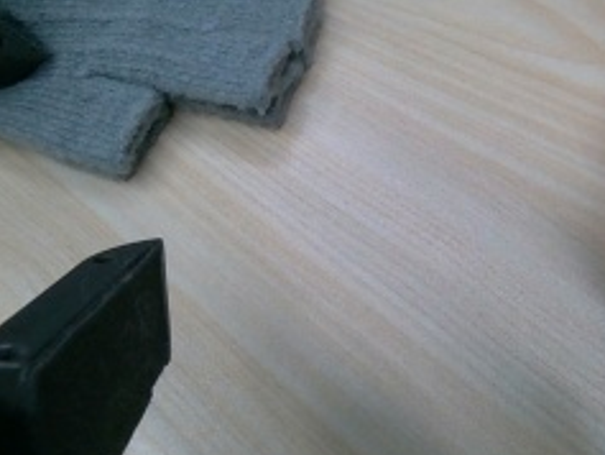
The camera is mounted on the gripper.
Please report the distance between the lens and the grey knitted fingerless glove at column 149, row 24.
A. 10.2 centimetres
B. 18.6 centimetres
B. 18.6 centimetres
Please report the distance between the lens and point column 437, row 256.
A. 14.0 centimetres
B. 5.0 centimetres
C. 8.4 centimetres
A. 14.0 centimetres
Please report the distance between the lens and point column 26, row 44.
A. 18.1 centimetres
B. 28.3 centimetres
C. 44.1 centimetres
A. 18.1 centimetres
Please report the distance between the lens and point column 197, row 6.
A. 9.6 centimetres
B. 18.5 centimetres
B. 18.5 centimetres
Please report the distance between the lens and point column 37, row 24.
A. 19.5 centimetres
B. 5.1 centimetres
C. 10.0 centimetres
A. 19.5 centimetres
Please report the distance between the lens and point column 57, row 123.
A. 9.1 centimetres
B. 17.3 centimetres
B. 17.3 centimetres
